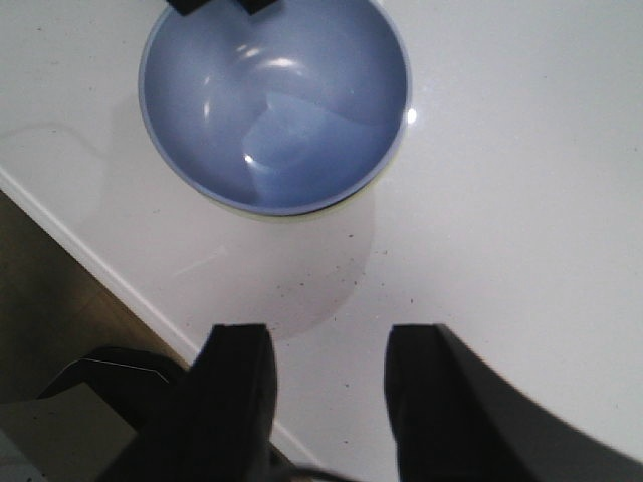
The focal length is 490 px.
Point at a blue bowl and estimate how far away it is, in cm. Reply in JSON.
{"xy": [273, 107], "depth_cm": 32.0}
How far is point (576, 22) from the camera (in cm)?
36.1
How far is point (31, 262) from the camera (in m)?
0.93
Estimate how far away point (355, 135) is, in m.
0.30
